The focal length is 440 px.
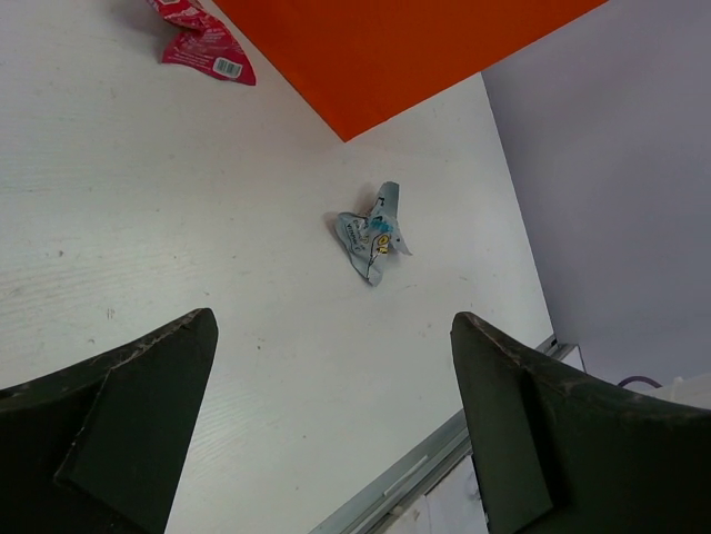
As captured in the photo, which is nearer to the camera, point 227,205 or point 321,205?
point 227,205

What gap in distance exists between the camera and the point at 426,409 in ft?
1.523

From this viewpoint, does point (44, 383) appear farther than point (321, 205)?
No

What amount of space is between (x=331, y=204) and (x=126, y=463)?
1.150 feet

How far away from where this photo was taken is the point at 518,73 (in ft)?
2.414

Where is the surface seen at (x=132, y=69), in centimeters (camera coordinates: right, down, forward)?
(-15.4, -14.5, 31.0)

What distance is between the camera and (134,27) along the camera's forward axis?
31.7 cm

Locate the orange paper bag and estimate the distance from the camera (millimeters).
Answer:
[411,56], 352 millimeters

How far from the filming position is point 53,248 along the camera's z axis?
0.256 meters

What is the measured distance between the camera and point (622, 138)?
0.657 m

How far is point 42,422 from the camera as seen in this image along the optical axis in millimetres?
67

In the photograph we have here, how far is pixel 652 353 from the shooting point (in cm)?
69.4

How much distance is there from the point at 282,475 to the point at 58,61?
326 mm

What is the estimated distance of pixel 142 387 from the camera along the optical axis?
0.099 metres

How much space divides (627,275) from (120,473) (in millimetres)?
782

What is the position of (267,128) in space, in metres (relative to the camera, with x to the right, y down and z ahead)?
(-0.071, -0.126, 0.385)

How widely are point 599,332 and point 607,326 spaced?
0.054 ft

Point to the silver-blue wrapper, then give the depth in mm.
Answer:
(373, 234), 433 mm

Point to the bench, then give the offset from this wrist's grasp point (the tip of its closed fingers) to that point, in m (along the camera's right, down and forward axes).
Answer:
(167, 224), offset (-0.122, -0.050, 0.157)

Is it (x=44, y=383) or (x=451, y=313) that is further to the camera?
(x=451, y=313)
